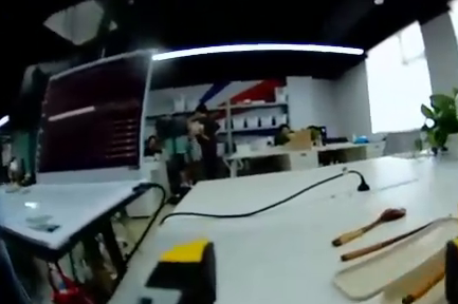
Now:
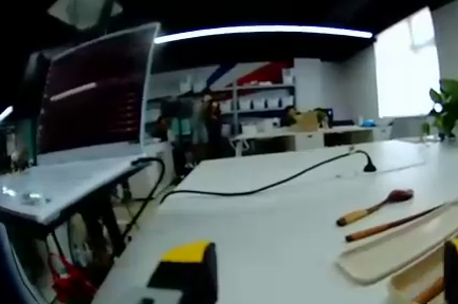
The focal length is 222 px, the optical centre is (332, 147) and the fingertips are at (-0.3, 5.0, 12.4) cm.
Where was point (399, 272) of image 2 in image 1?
[393, 287]
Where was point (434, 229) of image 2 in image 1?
[426, 245]
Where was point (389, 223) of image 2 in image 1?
[383, 241]
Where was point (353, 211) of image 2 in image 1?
[348, 231]
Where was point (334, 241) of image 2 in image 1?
[330, 260]
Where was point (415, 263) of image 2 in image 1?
[408, 278]
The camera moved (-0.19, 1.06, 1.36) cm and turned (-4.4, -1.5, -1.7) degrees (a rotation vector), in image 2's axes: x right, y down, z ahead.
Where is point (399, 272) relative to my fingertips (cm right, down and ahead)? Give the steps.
Match in image 1: (393, 287)
Lens distortion: too large to triangulate
Estimated depth ≈ 16.0 cm
Right of the camera ≈ 5.7 cm
Down from the camera ≈ 10.7 cm
Offset = (right, down, depth) − fingertips = (5.7, 10.7, 16.0) − (-0.3, 5.0, 12.4) = (6.0, 5.7, 3.6) cm
Would closing now pinch that exact spot? no
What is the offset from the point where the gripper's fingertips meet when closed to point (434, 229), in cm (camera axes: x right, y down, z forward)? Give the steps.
Match in image 1: (426, 245)
Lens distortion: too large to triangulate
Estimated depth ≈ 25.8 cm
Right of the camera ≈ 13.5 cm
Down from the camera ≈ 11.0 cm
Offset = (right, down, depth) − fingertips = (13.5, 11.0, 25.8) − (-0.3, 5.0, 12.4) = (13.8, 6.0, 13.4) cm
Would closing now pinch that exact spot? no
